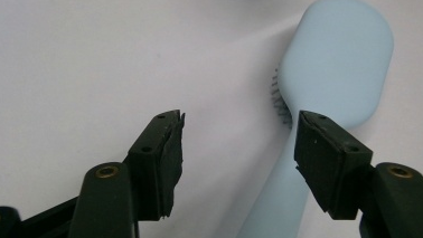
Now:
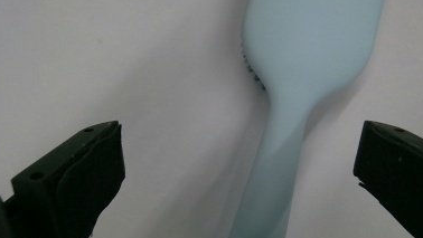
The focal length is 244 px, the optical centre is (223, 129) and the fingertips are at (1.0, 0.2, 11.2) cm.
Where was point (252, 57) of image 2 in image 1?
[284, 81]
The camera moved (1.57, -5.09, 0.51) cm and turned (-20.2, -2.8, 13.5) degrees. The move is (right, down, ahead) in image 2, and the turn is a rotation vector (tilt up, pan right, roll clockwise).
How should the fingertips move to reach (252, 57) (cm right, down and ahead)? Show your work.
Same point in image 1: (284, 81)
Lens distortion: small
Without the rotation = (284, 81) rotated by (20.2, 2.8, -13.5) degrees = (281, -38)
Parallax in y = -38 - 57 = -95 px
Pixels from centre = -38 - 129 = -167 px
Depth = (focal length × move down - pixels from centre × move ahead) / parallax = (244 × (-5.09) - (-167) × 0.51) / (-95) = (-1241.96 - (-85.17)) / (-95) = -1156.79 / (-95) = 12.2 cm
Right of the camera = (x - centre x) × depth / focal length = (252 - 223) × 12.2 / 244 = 1.4 cm
Down from the camera = (y - centre y) × depth / focal length = (57 - 129) × 12.2 / 244 = -3.6 cm
From the fingertips = (right, down, depth) - fingertips = (1.4, -3.6, 12.2) - (1.0, 0.2, 11.2) = (0.4, -3.8, 1.0) cm
Would closing now pinch that exact spot? no
